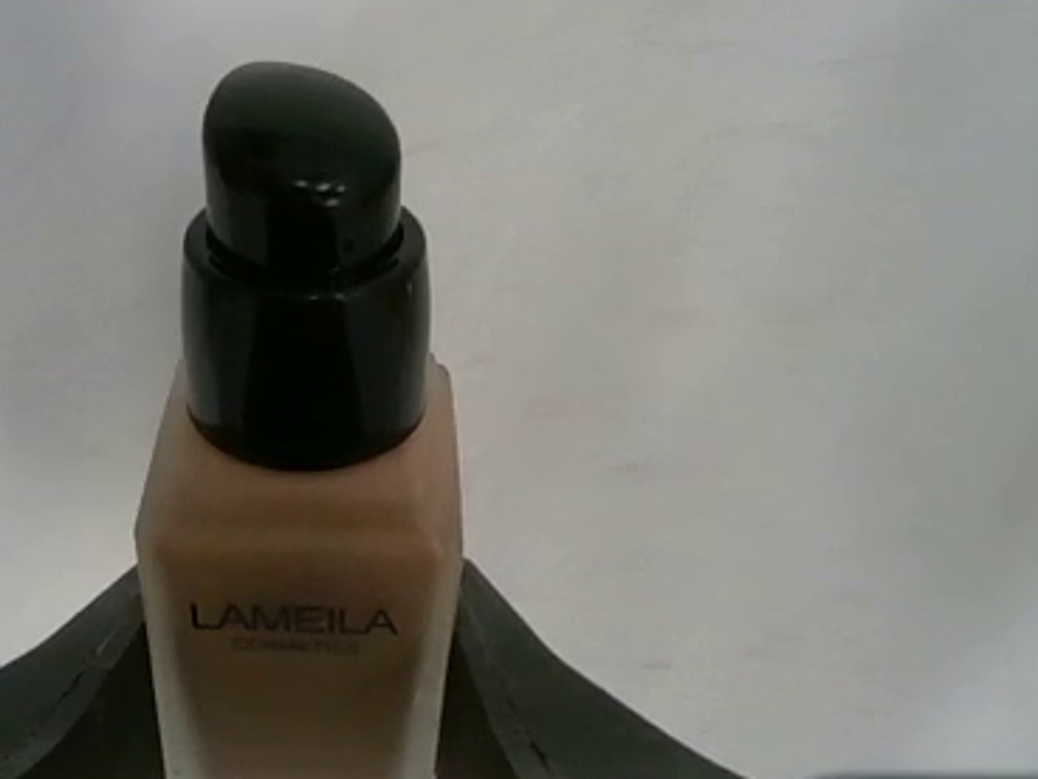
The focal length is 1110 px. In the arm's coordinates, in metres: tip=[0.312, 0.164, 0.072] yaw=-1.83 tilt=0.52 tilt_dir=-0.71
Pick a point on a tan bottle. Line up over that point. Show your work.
Tan bottle: pixel (294, 627)
Where the gripper would land: (309, 582)
Offset right in the image ≈ -0.009 m
Offset up in the image ≈ 0.017 m (measured parallel to the ground, though from here the point appears below the landing spot)
Image right, in the arm's axes = (cos(yaw), sin(yaw)) = (cos(-1.83), sin(-1.83)) = (-0.256, -0.967)
Image up, in the arm's axes = (-sin(yaw), cos(yaw)) = (0.967, -0.256)
Move = offset right × image right + offset up × image up = -0.009 × (-0.256, -0.967) + 0.017 × (0.967, -0.256) = (0.019, 0.004) m
Goal = tip + move = (0.312, 0.164) + (0.019, 0.004) = (0.331, 0.168) m
Distance to move = √(0.019² + 0.004²) = 0.019 m
Already lined up (within 0.02 m)? 0.019 < 0.02, so yes
